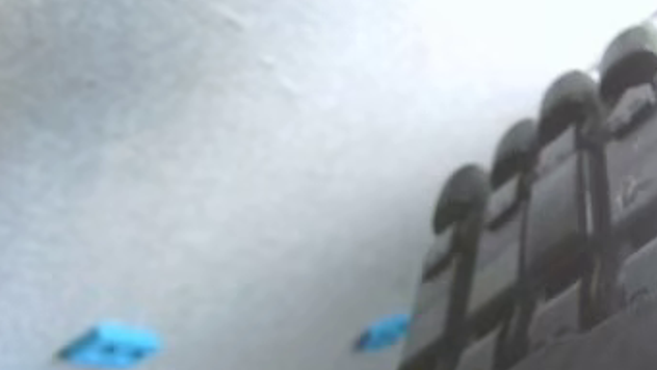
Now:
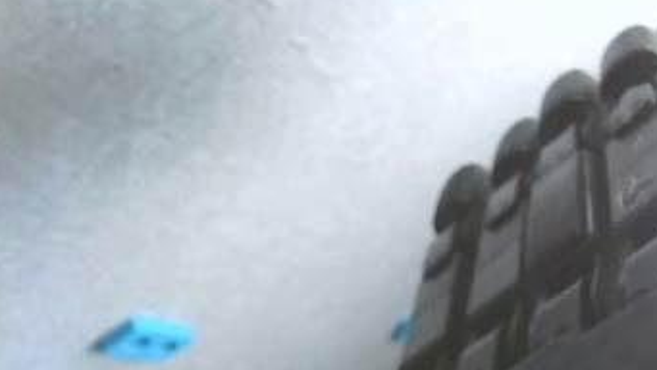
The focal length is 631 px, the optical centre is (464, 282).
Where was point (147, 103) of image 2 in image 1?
[119, 117]
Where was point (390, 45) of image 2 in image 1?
[353, 65]
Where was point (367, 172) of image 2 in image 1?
[332, 185]
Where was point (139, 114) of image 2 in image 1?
[111, 128]
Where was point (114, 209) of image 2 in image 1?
[84, 219]
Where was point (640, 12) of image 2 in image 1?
[591, 37]
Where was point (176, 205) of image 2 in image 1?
[144, 215]
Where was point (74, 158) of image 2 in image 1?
[46, 170]
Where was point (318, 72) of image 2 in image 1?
[285, 89]
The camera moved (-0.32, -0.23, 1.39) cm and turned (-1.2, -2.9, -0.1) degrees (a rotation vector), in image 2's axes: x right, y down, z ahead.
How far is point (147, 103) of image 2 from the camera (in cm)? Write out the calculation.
In image 1: (119, 117)
Lens distortion: small
Without the rotation = (119, 117) rotated by (1.2, 2.9, 0.1) degrees = (158, 107)
Shift in x = 158 − 147 = 11 px
Pixels from centre = 158 − 464 = -306 px
Depth = (focal length × move right − pixels from centre × move ahead) / shift = (631 × (-0.32) − (-306) × 1.39) / 11 = (-201.92 − (-425.34)) / 11 = 223.42 / 11 = 20.3 cm
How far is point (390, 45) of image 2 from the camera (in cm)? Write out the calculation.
In image 1: (353, 65)
Lens distortion: small
Without the rotation = (353, 65) rotated by (1.2, 2.9, 0.1) degrees = (385, 52)
Shift in y = 52 − 45 = 7 px, too small to triangulate
Depth ≈ 24.7 cm
